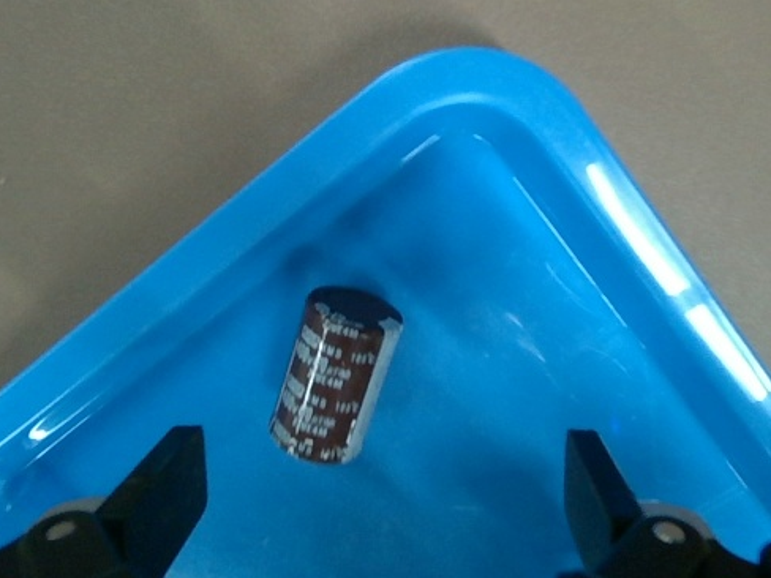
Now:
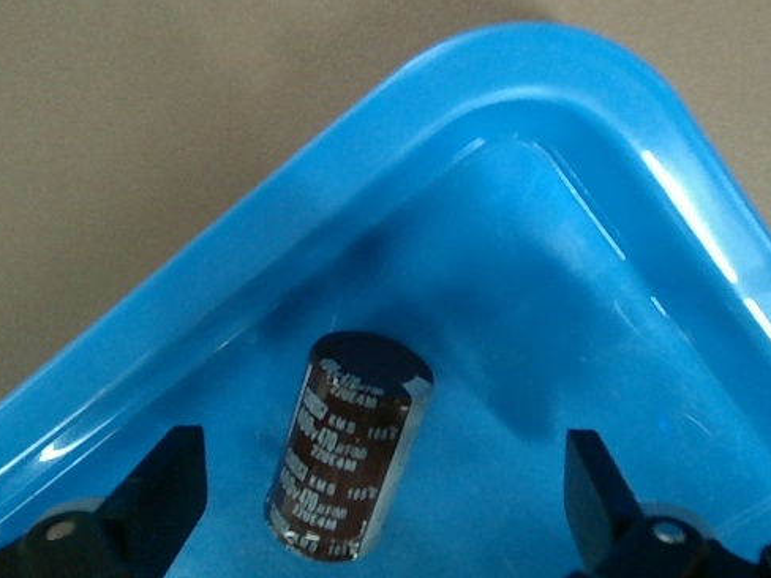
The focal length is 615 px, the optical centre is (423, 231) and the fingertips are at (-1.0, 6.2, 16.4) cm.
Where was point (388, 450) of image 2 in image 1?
[367, 372]
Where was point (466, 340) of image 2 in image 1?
[430, 293]
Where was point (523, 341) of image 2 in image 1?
[475, 294]
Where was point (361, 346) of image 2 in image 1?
[345, 296]
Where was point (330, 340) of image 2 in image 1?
[322, 291]
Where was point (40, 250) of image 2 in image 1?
[86, 223]
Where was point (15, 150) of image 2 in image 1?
[68, 142]
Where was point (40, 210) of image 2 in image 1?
[85, 190]
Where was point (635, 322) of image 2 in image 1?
[564, 281]
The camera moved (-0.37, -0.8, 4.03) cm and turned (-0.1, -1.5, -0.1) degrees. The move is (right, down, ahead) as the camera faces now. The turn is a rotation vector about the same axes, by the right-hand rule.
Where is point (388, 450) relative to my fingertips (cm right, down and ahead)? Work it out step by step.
Match in image 1: (367, 372)
Lens distortion: small
With the camera's turn undone = (367, 372) rotated by (0.1, 1.5, 0.1) degrees = (383, 371)
Shift in y = 371 - 450 = -79 px
Pixels from centre = 371 - 231 = 140 px
Depth = (focal length * move down - pixels from centre * move ahead) / shift = (615 * (-0.8) - 140 * 4.03) / (-79) = (-492 - 564.2) / (-79) = -1056.2 / (-79) = 13.4 cm
Right of the camera = (x - centre x) * depth / focal length = (388 - 423) * 13.4 / 615 = -0.8 cm
Down from the camera = (y - centre y) * depth / focal length = (450 - 231) * 13.4 / 615 = 4.8 cm
Offset = (right, down, depth) - fingertips = (-0.8, 4.8, 13.4) - (-1.0, 6.2, 16.4) = (0.2, -1.4, -3.0) cm
Between the fingers? maybe
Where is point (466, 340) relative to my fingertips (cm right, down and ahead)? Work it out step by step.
Match in image 1: (430, 293)
Lens distortion: small
With the camera's turn undone = (430, 293) rotated by (0.1, 1.5, 0.1) degrees = (446, 292)
Shift in y = 292 - 340 = -48 px
Pixels from centre = 292 - 231 = 61 px
Depth = (focal length * move down - pixels from centre * move ahead) / shift = (615 * (-0.8) - 61 * 4.03) / (-48) = (-492 - 245.83) / (-48) = -737.83 / (-48) = 15.4 cm
Right of the camera = (x - centre x) * depth / focal length = (466 - 423) * 15.4 / 615 = 1.1 cm
Down from the camera = (y - centre y) * depth / focal length = (340 - 231) * 15.4 / 615 = 2.7 cm
Offset = (right, down, depth) - fingertips = (1.1, 2.7, 15.4) - (-1.0, 6.2, 16.4) = (2.1, -3.5, -1.0) cm
Between the fingers? no
